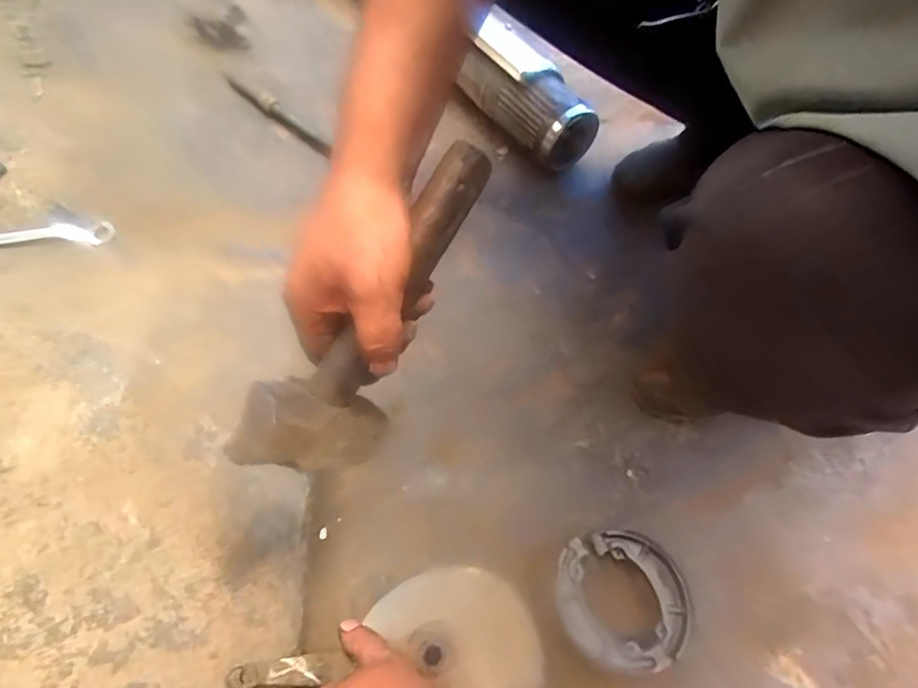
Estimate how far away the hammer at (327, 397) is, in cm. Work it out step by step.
Edges: (489, 159), (236, 464)
True span across the line of sight ~ 26.0 cm
Span in the image = sqrt((489 - 236)**2 + (464 - 159)**2) = 396 px
Focal length ~ 540 px
Distance = focal length * true span / span in the image = 540 * 26.0 / 396 = 35.5 cm
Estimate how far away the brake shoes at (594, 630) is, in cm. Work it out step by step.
Edges: (623, 530), (623, 673)
True span across the line of sight ~ 12.9 cm
Span in the image = 673 - 530 = 143 px
Distance = focal length * true span / span in the image = 540 * 12.9 / 143 = 48.7 cm
